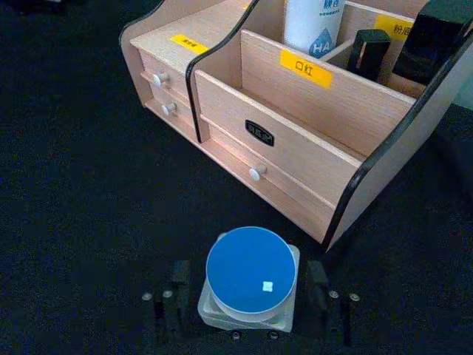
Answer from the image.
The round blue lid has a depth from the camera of 16.4 cm.
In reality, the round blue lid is 5.0 cm wide.
